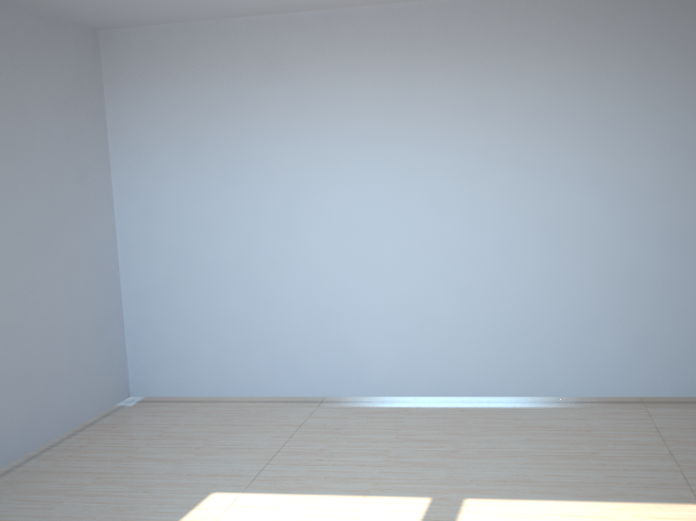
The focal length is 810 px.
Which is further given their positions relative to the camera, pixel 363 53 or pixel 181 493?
pixel 363 53

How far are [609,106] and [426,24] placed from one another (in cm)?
141

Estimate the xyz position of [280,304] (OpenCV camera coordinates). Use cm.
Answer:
(-52, 34, 629)

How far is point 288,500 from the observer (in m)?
4.30

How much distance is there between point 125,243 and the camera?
256 inches

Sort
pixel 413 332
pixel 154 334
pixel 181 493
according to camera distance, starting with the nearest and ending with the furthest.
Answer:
pixel 181 493 < pixel 413 332 < pixel 154 334

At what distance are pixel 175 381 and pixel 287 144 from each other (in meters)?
2.10

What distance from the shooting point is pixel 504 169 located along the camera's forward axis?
5857 mm

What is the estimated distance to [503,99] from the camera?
581 cm

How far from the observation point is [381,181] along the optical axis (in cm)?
604

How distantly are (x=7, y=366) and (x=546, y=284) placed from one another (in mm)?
3674

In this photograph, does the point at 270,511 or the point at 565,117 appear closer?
the point at 270,511

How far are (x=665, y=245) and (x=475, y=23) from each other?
6.75 feet

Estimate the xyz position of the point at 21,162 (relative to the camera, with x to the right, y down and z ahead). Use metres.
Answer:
(-2.10, -0.63, 5.32)

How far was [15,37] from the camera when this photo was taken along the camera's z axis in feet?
17.4

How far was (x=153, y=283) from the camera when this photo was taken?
649cm

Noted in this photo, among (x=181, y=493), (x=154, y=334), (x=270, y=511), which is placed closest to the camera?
(x=270, y=511)

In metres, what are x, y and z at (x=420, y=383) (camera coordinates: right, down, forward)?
(0.55, 0.94, 6.13)

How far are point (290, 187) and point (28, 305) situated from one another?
2.05m

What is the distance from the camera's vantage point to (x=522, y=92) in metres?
5.78

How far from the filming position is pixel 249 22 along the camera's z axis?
613 centimetres

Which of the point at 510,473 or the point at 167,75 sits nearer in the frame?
the point at 510,473

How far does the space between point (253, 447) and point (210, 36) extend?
10.1ft
